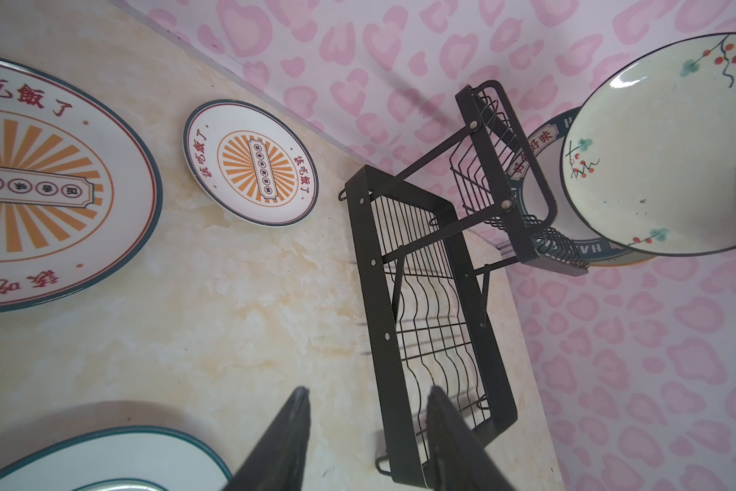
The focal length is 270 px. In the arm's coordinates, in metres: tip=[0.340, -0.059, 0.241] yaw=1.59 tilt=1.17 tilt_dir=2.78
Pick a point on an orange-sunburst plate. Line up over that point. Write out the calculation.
Orange-sunburst plate: pixel (48, 182)
Going straight down, the gripper lands at: (190, 420)
Error right in the picture ≈ -0.159 m
Error up in the picture ≈ 0.161 m
Picture right, in the arm's axes = (cos(yaw), sin(yaw)) = (cos(1.59), sin(1.59)) = (-0.019, 1.000)
Picture up, in the arm's axes = (-sin(yaw), cos(yaw)) = (-1.000, -0.019)
Move = error right * picture right + error up * picture up = -0.159 * (-0.019, 1.000) + 0.161 * (-1.000, -0.019) = (-0.158, -0.162) m
Target = tip + move = (0.340, -0.059) + (-0.158, -0.162) = (0.182, -0.221) m
Distance to move = sqrt((-0.158)^2 + (-0.162)^2) = 0.226 m
Lined up to begin with (within 0.02 m)? 0.226 >= 0.02, so no
